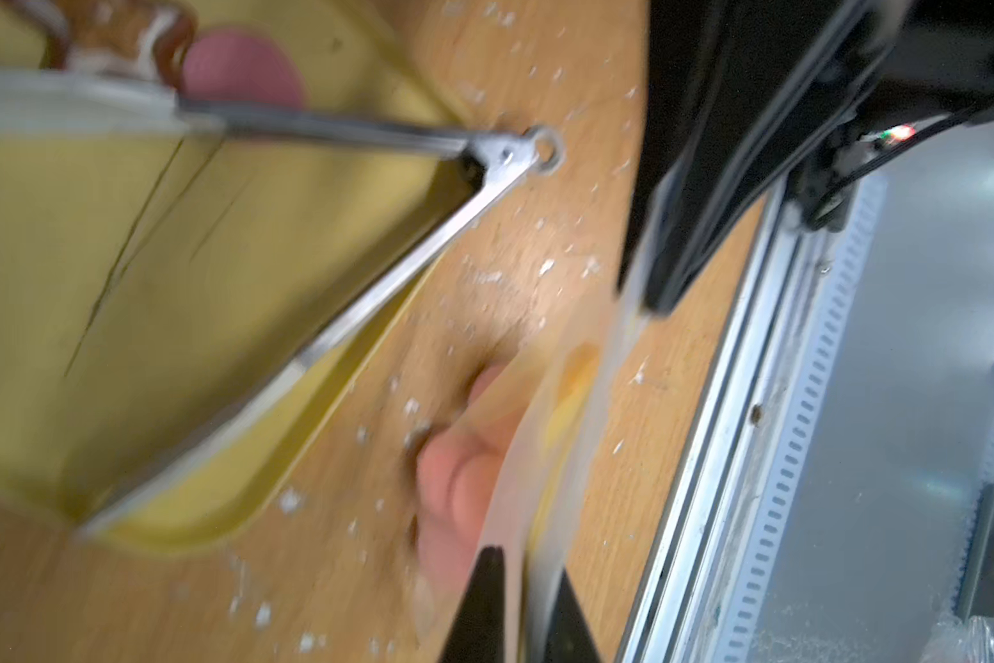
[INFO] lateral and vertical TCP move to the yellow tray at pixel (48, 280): Left by 16.8 cm / up by 3.0 cm
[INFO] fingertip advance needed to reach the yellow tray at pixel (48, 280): 8.5 cm
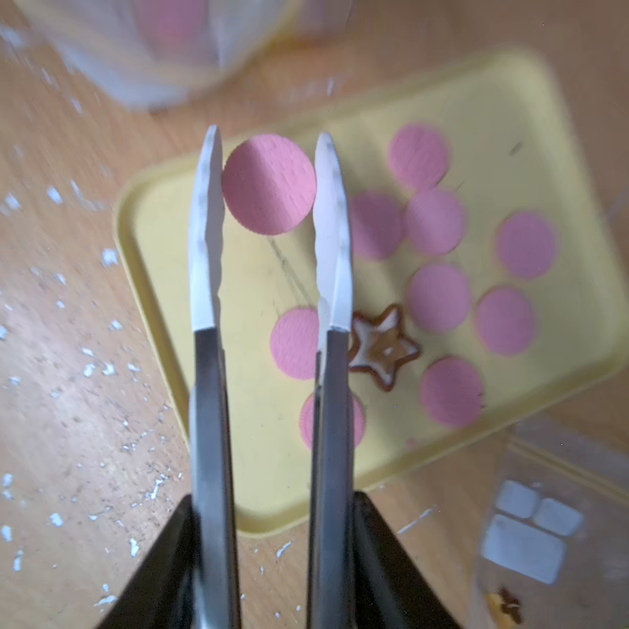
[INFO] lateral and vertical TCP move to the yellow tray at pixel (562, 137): Right by 20.7 cm / up by 8.0 cm
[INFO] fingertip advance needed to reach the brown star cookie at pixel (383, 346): 12.4 cm
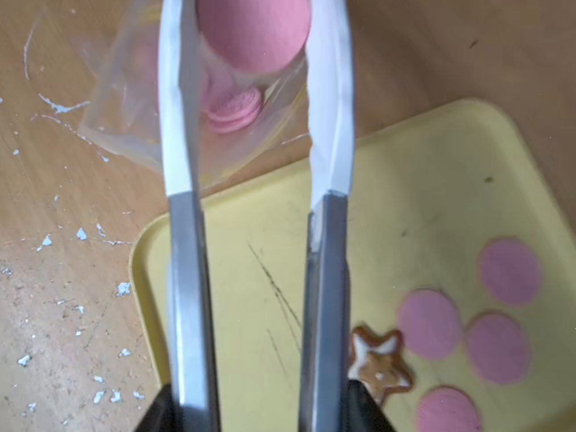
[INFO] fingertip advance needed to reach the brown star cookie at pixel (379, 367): 12.0 cm
